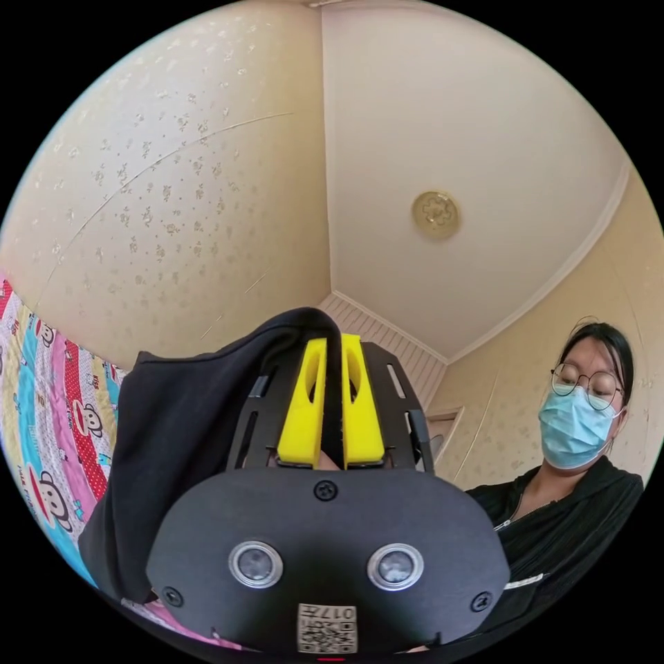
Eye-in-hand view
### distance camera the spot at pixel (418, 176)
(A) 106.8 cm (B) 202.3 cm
A

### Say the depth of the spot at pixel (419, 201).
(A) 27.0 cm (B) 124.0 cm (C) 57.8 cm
B

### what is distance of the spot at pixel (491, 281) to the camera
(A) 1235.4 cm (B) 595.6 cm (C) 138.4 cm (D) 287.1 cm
C

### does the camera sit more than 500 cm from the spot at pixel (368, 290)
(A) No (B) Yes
A

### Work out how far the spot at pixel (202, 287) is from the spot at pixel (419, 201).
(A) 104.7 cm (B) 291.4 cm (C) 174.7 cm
C

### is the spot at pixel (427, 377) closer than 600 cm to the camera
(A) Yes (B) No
A

